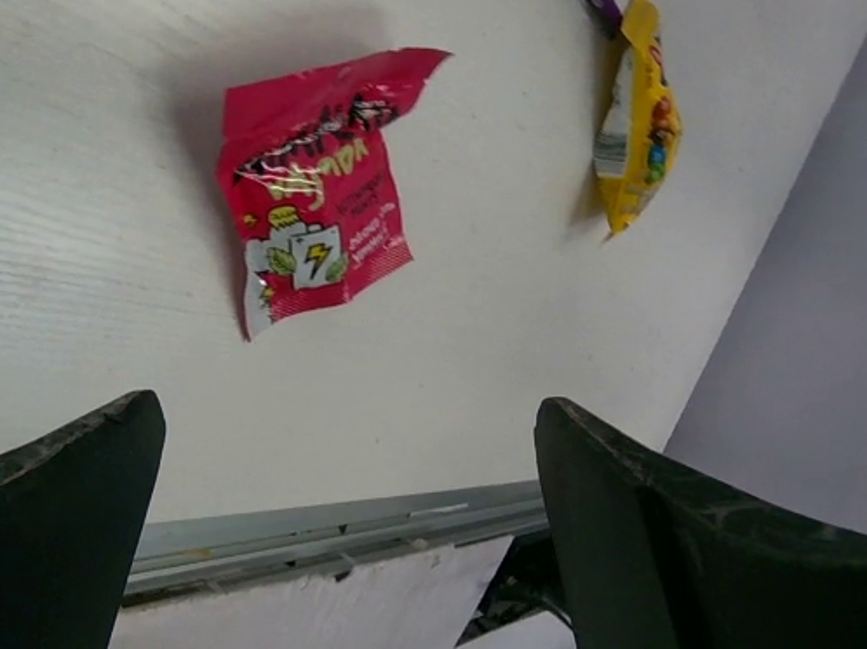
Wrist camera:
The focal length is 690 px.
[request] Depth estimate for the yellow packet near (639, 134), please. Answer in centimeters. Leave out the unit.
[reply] 36.6
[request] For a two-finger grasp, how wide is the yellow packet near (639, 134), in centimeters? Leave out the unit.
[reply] 3.9
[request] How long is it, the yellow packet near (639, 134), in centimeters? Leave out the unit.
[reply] 10.3
